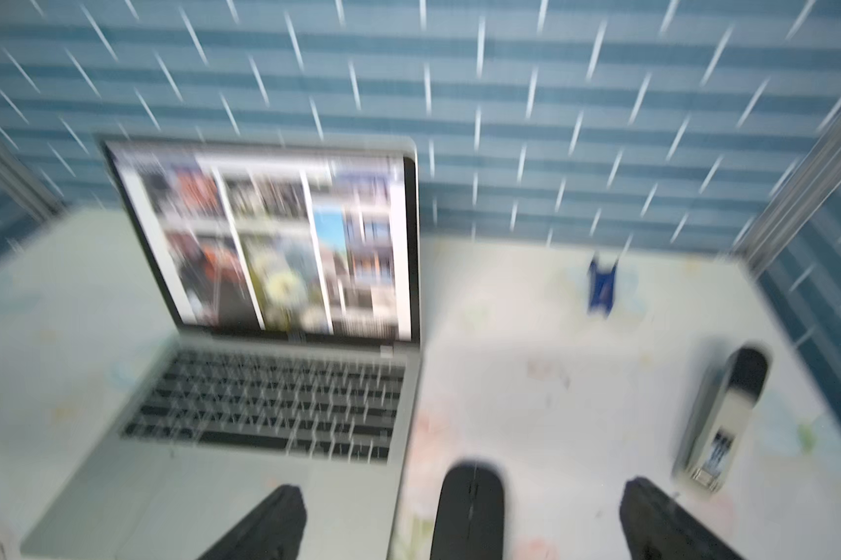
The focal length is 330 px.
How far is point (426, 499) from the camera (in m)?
0.31
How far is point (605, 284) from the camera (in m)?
0.45
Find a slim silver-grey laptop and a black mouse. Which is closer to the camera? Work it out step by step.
Slim silver-grey laptop: pixel (274, 398), depth ≈ 36.5 cm
Black mouse: pixel (470, 512), depth ≈ 28.9 cm
Comparison: 28.9 < 36.5
Answer: black mouse
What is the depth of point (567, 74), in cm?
39.3
